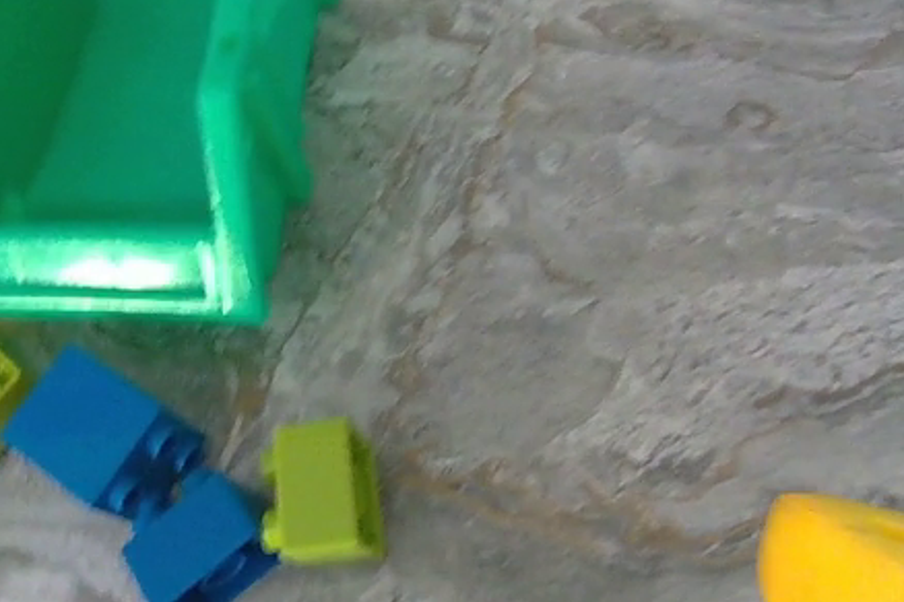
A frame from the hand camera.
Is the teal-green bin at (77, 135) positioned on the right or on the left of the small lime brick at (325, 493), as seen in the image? Left.
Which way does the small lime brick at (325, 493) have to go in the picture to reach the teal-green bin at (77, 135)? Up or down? Up.
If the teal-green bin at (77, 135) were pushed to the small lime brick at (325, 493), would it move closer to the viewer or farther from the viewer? Closer.
